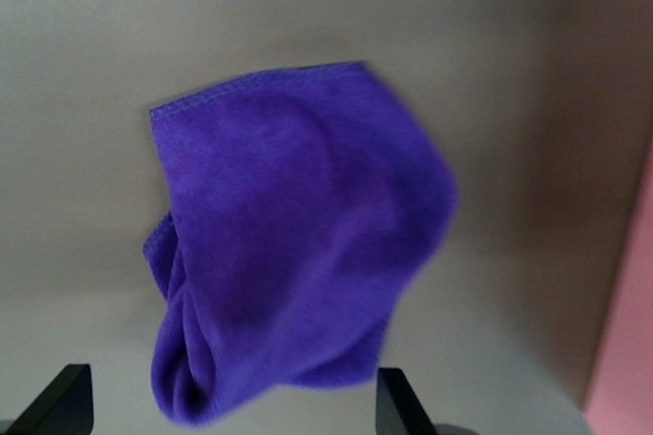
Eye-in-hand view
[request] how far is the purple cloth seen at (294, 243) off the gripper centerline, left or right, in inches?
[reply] It's 0.9 in right.
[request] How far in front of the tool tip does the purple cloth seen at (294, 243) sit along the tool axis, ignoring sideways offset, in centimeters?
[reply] Around 5.8 cm to go.
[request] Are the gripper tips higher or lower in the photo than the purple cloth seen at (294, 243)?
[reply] In the photo, the gripper tips appear lower than the purple cloth seen at (294, 243).
